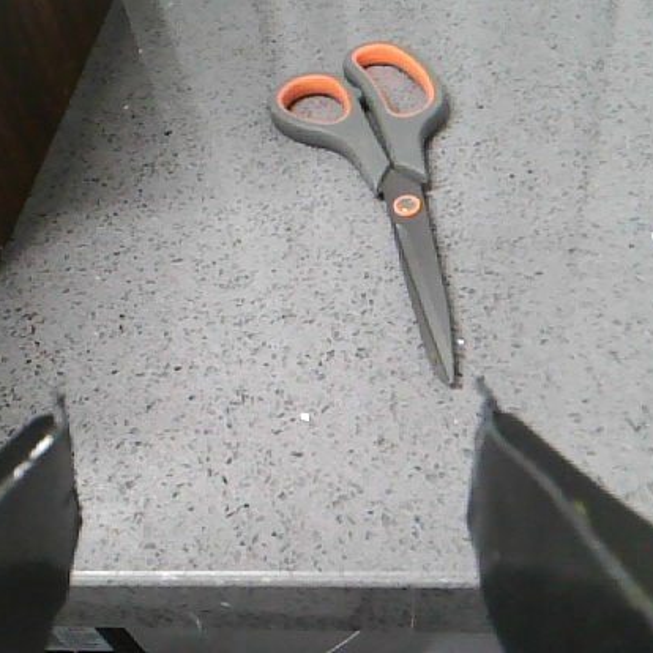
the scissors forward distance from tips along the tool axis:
8.9 in
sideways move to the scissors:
Right by 2.0 in
